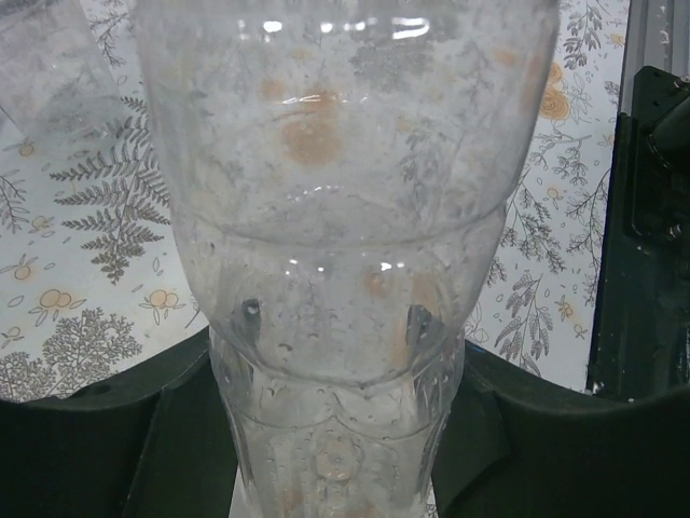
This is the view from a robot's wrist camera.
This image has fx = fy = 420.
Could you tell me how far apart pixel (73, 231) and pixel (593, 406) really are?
around 28.4 cm

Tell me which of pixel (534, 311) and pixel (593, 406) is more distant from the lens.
pixel (534, 311)

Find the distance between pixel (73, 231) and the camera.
around 25.9 cm

